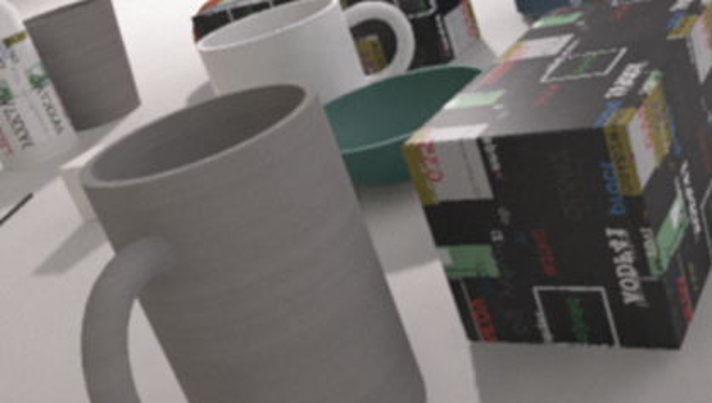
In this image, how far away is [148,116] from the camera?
2.483 feet

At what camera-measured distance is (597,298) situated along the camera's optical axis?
25.8 centimetres

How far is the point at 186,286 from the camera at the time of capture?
23.1cm

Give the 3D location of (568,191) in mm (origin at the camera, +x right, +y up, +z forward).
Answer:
(59, 3, 245)

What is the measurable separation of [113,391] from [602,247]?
13.3 cm

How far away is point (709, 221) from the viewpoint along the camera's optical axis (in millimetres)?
283

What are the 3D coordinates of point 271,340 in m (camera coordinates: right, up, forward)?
(-0.021, -0.036, 0.236)

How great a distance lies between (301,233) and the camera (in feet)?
0.761

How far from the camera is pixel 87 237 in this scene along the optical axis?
52.6cm

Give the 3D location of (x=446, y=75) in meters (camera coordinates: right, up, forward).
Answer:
(0.049, 0.069, 0.484)

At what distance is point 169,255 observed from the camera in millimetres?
225

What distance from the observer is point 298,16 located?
569 millimetres

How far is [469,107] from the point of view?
0.279 meters
